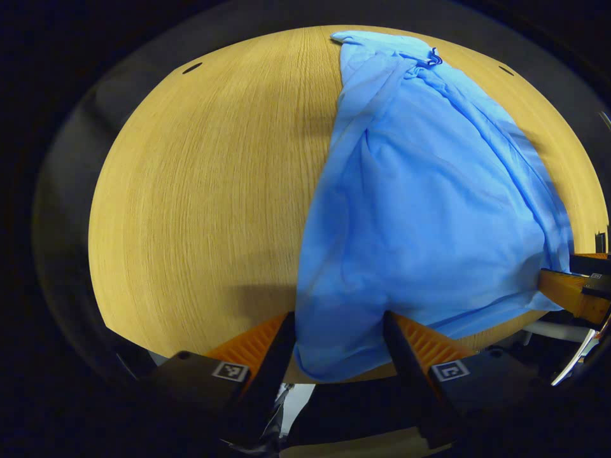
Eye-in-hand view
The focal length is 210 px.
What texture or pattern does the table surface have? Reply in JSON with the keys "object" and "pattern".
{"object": "table surface", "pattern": "wood grain"}
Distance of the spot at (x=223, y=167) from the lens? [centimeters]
Approximately 17.7 cm
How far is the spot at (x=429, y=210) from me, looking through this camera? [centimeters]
Approximately 13.2 cm
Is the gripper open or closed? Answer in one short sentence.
The gripper is open, with a gap between its two fingers.
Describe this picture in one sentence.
A wide-angle view shows a gripper with black and orange fingers over a light wooden table, where a piece of blue fabric lies spread out.
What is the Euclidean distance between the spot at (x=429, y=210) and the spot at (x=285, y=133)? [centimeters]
Approximately 14.7 cm
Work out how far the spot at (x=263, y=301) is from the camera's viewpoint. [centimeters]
Approximately 15.1 cm
